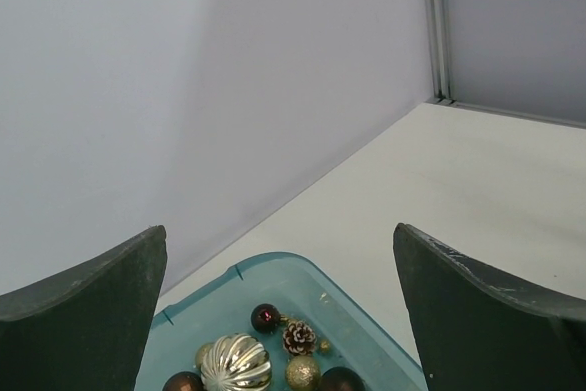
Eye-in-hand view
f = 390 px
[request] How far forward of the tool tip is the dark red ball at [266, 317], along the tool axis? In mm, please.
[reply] 100 millimetres
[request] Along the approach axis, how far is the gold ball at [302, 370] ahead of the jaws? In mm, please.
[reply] 30 millimetres
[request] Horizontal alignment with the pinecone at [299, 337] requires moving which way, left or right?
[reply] Right
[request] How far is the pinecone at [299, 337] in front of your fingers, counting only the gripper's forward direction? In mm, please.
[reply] 68 millimetres
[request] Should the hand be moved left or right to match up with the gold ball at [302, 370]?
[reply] Right
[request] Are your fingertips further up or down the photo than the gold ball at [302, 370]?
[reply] Up
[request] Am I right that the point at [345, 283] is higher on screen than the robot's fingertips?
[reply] No
